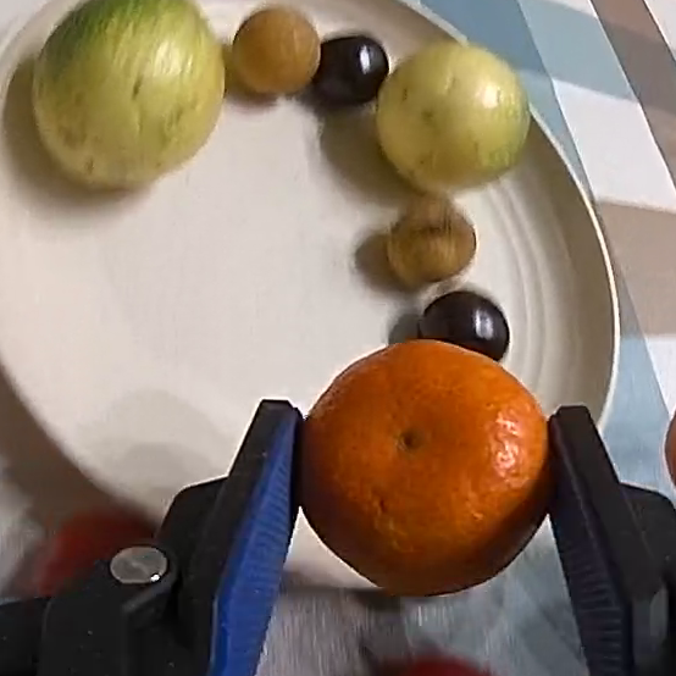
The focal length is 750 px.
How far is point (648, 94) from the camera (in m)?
0.394
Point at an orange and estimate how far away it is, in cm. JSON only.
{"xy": [427, 480], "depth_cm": 10.3}
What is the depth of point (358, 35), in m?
0.239
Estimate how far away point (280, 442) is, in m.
0.107
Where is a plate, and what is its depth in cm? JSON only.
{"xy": [142, 320], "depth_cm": 17.6}
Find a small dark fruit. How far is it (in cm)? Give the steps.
Pixel: (353, 67)
Edge pixels: (341, 106), (362, 33)
Size in pixels = sqrt((362 - 341)^2 + (106 - 33)^2) = 76 px
Physical size: about 2.5 cm
Depth = focal length * physical size / size in pixels = 750 * 2.5 / 76 = 24.7 cm
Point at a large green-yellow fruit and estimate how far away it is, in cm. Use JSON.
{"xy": [128, 78], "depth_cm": 15.7}
